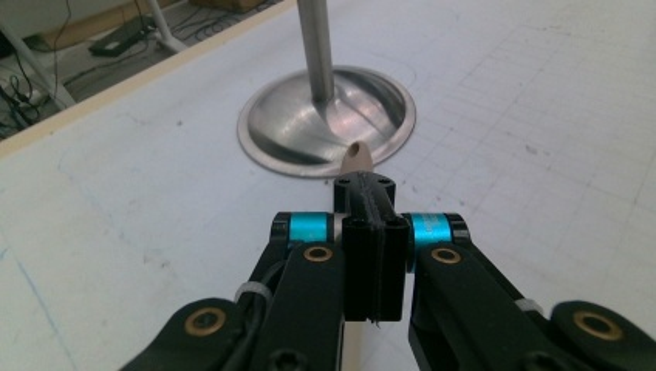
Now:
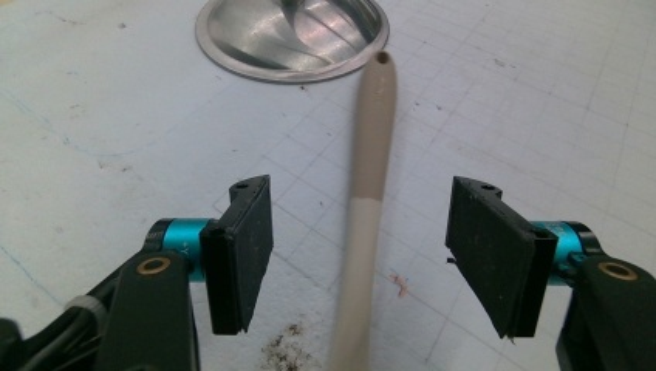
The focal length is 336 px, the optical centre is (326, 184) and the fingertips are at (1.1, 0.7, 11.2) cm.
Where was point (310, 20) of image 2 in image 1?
[343, 110]
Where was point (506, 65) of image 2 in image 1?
[539, 152]
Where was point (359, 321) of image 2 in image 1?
out of view
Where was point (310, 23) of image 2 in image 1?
[341, 115]
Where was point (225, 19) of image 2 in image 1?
[262, 116]
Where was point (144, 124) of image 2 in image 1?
[185, 220]
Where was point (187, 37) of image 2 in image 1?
[231, 133]
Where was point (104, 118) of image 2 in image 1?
[154, 213]
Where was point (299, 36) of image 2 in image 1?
[331, 127]
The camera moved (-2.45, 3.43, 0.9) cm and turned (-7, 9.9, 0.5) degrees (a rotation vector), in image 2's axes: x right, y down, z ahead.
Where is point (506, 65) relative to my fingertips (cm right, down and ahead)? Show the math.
Match in image 1: (539, 152)
Lens distortion: small
With the camera's turn undone = (539, 152) rotated by (7, -9.9, -0.5) degrees = (468, 113)
Disparity in y = 113 − 65 = 48 px
Pixels from centre = 113 − 184 = -71 px
Depth = (focal length × move down − pixels from centre × move ahead) ÷ disparity = (336 × 3.43 − (-71) × 0.9) ÷ 48 = (1152.48 − (-63.9)) ÷ 48 = 1216.38 ÷ 48 = 25.3 cm
Right of the camera = (x − centre x) × depth ÷ focal length = (506 − 326) × 25.3 ÷ 336 = 13.6 cm
Down from the camera = (y − centre y) × depth ÷ focal length = (65 − 184) × 25.3 ÷ 336 = -9.0 cm
From the fingertips = (right, down, depth) − fingertips = (13.6, -9.0, 25.3) − (1.1, 0.7, 11.2) = (12.5, -9.7, 14.1) cm
Between the fingers? no
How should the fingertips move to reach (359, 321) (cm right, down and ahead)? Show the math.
Match in image 1: out of view, so can't triangulate
Depth by eye ≈ 13.9 cm
Right of the camera = (x − centre x) × depth ÷ focal length = (359 − 326) × 13.9 ÷ 336 = 1.4 cm
Down from the camera = (y − centre y) × depth ÷ focal length = (321 − 184) × 13.9 ÷ 336 = 5.7 cm
From the fingertips = (right, down, depth) − fingertips = (1.4, 5.7, 13.9) − (1.1, 0.7, 11.2) = (0.3, 5.0, 2.7) cm
Between the fingers? no
